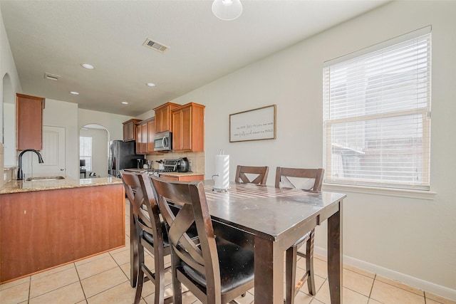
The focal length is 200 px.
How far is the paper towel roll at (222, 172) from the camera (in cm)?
157.7
